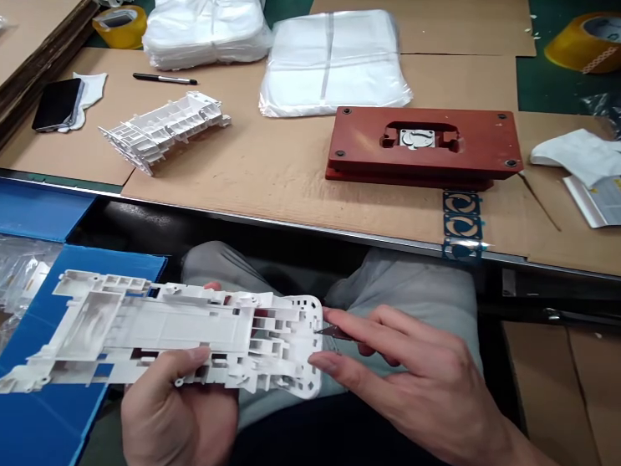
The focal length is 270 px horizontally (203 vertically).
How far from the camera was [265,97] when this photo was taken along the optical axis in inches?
15.95

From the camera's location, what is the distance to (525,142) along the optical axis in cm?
40.1

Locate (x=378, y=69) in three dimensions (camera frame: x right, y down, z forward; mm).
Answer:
(110, -359, 433)

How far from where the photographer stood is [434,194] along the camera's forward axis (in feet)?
1.25

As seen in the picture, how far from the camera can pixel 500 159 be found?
1.069ft

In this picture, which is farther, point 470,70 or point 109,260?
point 470,70

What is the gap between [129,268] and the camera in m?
0.30

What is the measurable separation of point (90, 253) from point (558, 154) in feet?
2.08

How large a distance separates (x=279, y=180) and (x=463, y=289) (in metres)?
0.35

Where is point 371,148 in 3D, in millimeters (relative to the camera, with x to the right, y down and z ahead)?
(71, -136, 326)

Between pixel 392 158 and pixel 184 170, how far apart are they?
0.29 m

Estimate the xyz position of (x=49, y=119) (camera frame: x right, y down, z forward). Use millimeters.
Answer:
(-458, -264, 388)

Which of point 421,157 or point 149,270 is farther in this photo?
point 421,157

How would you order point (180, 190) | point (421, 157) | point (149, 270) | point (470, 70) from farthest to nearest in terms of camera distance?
1. point (470, 70)
2. point (180, 190)
3. point (421, 157)
4. point (149, 270)

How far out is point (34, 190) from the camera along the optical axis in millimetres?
408

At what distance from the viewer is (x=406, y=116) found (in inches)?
13.60

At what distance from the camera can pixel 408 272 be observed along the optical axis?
1.548ft

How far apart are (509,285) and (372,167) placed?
0.96 metres

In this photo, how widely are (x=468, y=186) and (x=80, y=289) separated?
1.392 ft

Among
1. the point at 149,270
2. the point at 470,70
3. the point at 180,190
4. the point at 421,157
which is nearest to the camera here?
the point at 149,270

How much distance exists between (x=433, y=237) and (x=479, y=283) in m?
0.86

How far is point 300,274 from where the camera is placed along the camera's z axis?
1045 millimetres

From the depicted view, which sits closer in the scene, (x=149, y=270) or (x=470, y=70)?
(x=149, y=270)
